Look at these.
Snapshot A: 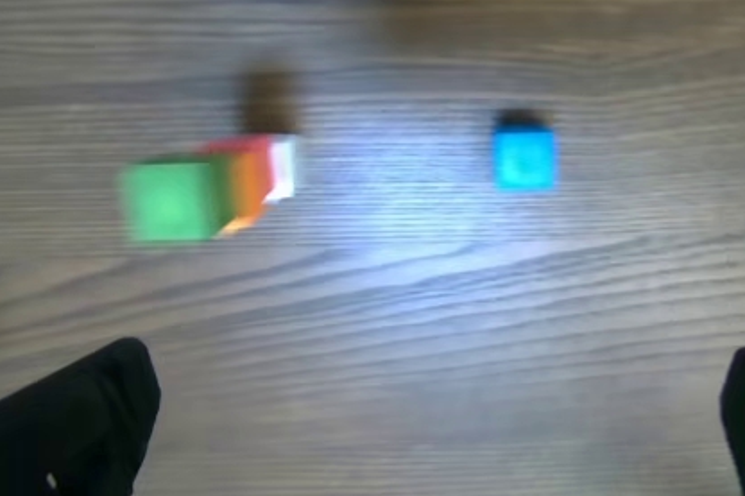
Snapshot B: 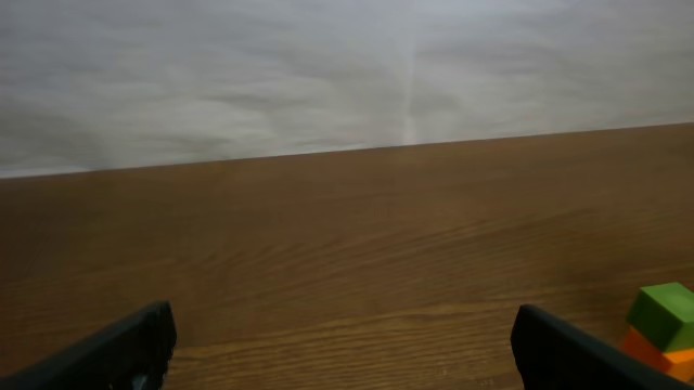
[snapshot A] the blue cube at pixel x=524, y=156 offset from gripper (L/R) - right 2.7 cm
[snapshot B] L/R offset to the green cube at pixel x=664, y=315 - right 19.1 cm
